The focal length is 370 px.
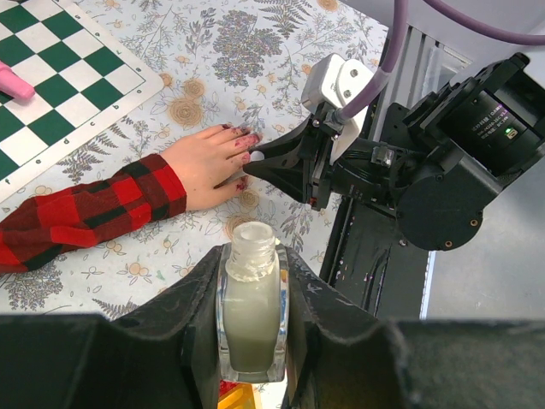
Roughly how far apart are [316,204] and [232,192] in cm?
11.0

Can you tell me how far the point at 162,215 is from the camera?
0.385 metres

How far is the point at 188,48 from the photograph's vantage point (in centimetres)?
52.2

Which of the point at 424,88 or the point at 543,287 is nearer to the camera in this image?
the point at 543,287

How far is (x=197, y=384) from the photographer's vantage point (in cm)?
7.7

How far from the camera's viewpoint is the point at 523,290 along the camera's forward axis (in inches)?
21.14

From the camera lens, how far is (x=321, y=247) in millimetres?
464

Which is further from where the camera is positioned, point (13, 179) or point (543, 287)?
point (543, 287)

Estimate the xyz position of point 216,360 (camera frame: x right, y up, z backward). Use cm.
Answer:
(-1.7, -4.6, -10.8)

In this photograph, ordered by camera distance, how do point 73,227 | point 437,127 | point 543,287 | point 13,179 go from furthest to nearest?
1. point 543,287
2. point 13,179
3. point 73,227
4. point 437,127

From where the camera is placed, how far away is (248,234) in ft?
0.340

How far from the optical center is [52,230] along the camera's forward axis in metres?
0.327

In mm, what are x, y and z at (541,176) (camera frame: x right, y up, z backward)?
(465, 48, -650)

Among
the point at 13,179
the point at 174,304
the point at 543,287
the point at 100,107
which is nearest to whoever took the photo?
the point at 174,304

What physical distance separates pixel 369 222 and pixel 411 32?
0.418m

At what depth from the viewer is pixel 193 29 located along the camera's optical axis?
538 mm

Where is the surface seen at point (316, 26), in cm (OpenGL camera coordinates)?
(7.3, 30.1, -62.5)

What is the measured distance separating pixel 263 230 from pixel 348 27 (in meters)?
0.643

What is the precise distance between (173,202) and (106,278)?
10.4 cm

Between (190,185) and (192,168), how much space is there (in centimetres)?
1.8

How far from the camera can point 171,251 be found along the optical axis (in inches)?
15.88

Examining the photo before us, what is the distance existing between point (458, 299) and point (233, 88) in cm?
42.0

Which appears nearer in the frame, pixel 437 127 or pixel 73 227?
pixel 437 127
